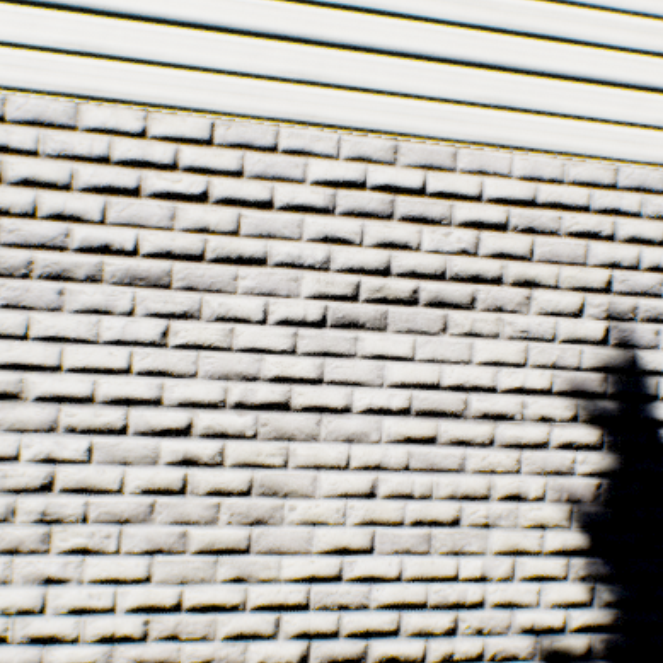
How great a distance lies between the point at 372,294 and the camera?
229 cm

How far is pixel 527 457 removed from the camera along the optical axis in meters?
2.38

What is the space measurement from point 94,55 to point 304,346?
4.60ft

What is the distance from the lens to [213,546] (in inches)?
86.4

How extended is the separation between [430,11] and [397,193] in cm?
80

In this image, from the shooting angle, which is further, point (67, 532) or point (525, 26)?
point (525, 26)

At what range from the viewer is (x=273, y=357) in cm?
223

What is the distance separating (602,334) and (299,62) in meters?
1.76

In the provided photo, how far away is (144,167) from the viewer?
2.17m

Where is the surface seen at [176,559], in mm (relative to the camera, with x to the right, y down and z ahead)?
(-618, 911, 2173)

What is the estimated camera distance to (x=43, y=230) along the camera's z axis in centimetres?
212

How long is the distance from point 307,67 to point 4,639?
100 inches

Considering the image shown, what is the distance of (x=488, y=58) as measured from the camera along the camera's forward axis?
2.37m

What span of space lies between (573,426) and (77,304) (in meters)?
2.15

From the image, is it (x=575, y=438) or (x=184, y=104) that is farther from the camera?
(x=575, y=438)

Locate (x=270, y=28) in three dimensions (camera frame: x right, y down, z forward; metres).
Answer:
(-0.25, -1.24, 2.24)

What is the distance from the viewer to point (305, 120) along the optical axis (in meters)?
2.26

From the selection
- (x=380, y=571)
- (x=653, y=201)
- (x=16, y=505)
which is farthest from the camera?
(x=653, y=201)

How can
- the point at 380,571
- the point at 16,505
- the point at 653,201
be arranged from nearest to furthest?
the point at 16,505 → the point at 380,571 → the point at 653,201

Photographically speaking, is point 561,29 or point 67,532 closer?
point 67,532

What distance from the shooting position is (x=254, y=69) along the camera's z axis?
7.32ft

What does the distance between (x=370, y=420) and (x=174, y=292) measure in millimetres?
955

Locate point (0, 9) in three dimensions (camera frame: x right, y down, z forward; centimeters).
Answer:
(-126, -123, 210)
